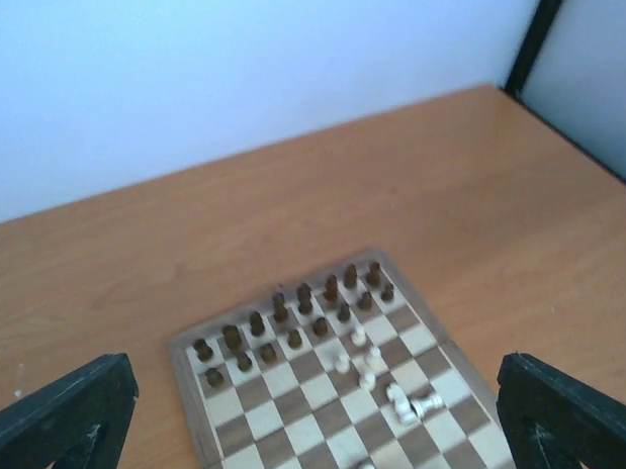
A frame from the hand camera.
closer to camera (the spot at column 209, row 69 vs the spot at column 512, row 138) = spot at column 209, row 69
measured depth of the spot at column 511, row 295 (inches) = 19.6
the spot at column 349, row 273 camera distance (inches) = 18.0
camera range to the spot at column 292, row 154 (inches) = 26.4
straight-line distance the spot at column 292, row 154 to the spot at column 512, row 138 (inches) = 15.2
